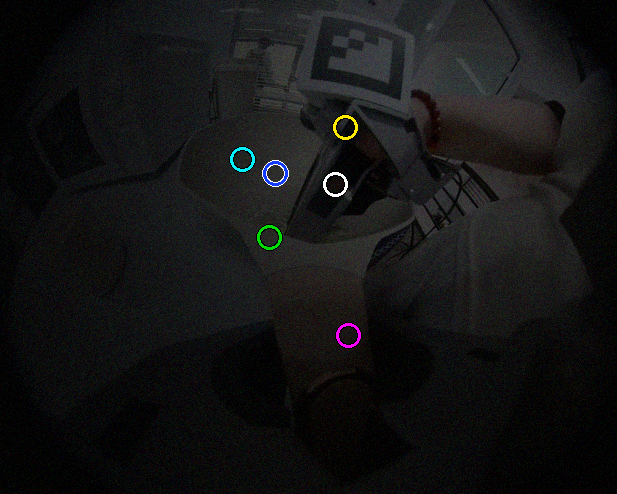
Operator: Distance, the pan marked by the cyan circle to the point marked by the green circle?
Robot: Straight line: 8.9 inches.
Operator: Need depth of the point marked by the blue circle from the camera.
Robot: Its depth is about 10.2 inches.
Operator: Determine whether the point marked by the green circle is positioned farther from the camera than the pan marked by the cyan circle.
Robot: No
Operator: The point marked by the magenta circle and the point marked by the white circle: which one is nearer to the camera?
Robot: Going with the point marked by the magenta circle.
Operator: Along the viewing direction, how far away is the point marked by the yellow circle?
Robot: Looks like 2.9 inches.
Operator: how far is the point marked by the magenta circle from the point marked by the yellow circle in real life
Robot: About 4.4 inches apart.
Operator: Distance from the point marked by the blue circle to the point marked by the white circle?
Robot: roughly 8.1 inches
